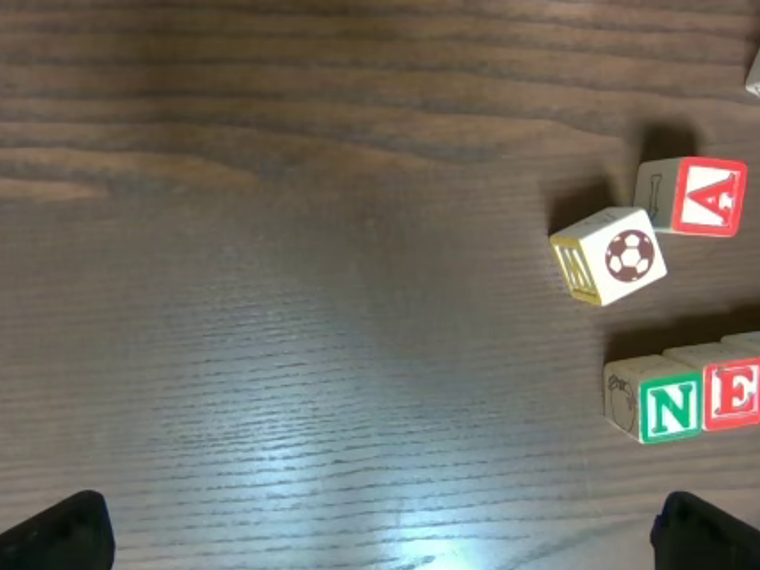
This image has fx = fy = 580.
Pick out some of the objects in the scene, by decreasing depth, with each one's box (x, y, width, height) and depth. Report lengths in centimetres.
- wooden alphabet block: [603, 356, 100, 88], 24.6 cm
- wooden alphabet block: [634, 157, 114, 80], 23.0 cm
- wooden alphabet block: [550, 207, 117, 99], 23.0 cm

